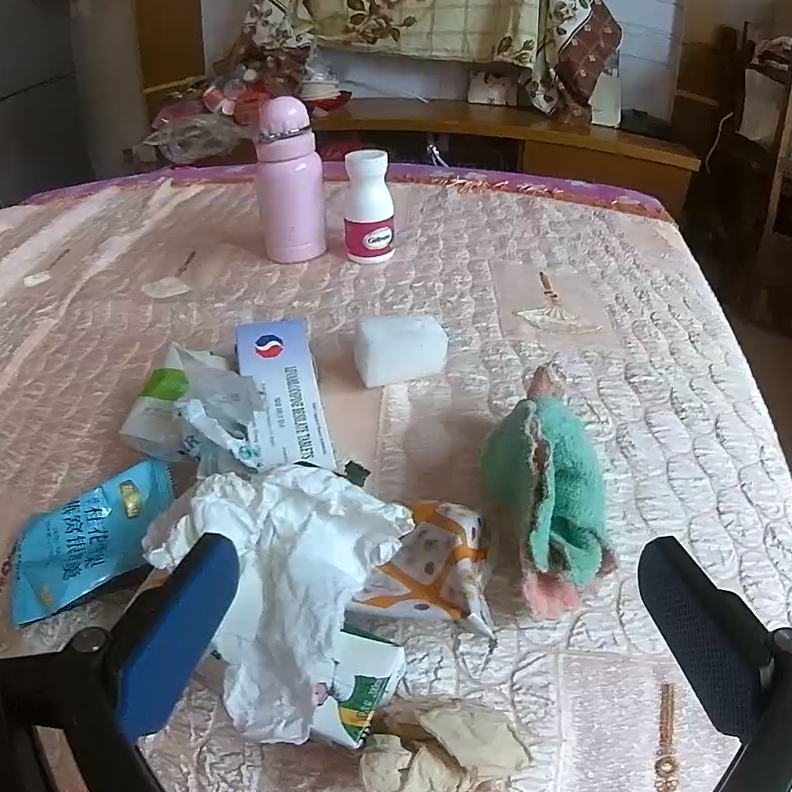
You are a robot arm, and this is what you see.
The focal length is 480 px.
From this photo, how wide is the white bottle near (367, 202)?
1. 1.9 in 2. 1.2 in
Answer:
1
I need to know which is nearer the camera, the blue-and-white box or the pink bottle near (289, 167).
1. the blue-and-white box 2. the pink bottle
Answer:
1
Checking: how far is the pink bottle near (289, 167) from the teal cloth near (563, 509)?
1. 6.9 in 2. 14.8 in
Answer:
2
